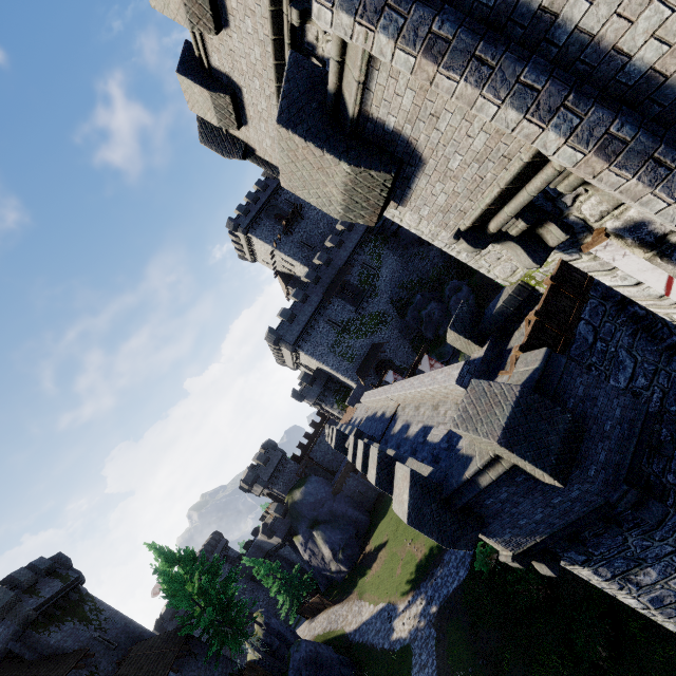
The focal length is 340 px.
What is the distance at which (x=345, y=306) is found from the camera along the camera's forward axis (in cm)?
4397

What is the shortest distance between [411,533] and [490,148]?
3617cm

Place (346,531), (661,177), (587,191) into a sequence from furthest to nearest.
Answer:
(346,531)
(587,191)
(661,177)

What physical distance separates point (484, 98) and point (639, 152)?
1.56m

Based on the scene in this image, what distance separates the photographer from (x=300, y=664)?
25953 millimetres

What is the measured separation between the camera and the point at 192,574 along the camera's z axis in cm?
3219

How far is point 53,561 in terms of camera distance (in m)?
31.4

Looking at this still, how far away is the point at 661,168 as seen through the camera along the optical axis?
324cm

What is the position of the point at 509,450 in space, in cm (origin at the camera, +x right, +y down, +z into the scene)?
(342, 224, 673)

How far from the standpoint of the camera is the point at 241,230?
165ft

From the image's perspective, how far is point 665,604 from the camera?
29.0ft

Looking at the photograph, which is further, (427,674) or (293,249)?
(293,249)

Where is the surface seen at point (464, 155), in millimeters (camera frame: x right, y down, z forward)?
(1561, -2253, 4180)

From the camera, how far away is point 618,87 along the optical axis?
322 centimetres

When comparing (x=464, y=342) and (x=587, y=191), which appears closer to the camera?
(x=587, y=191)

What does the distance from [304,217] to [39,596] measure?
50550mm

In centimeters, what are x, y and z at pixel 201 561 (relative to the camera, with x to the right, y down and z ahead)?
(-1349, 2204, 3334)

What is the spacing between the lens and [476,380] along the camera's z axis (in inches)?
317

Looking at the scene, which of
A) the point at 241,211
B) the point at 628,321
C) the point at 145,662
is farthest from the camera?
the point at 241,211

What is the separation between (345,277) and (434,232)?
33402 mm

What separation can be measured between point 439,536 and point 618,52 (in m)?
9.24

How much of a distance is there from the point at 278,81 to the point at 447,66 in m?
7.72
